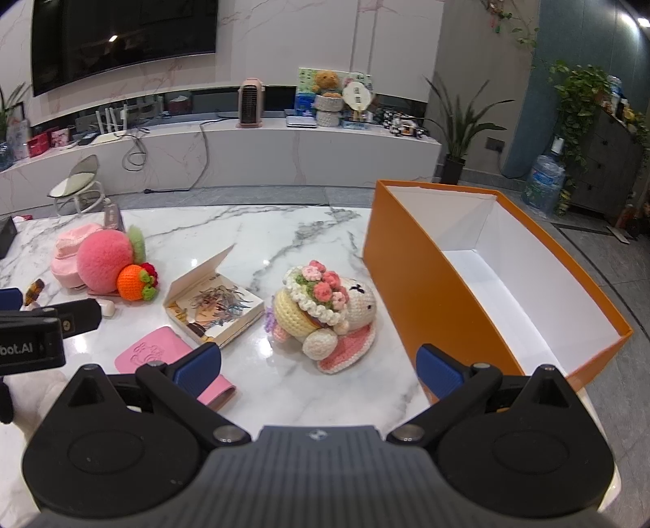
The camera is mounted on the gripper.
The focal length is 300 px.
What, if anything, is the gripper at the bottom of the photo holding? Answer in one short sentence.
The gripper is not holding anything.
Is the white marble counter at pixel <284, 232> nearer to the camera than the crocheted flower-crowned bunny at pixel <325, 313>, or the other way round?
The crocheted flower-crowned bunny is closer to the camera.
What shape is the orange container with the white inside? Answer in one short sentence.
It is a long rectangular box with an open top.
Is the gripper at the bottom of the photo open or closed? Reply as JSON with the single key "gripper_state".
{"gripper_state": "open"}
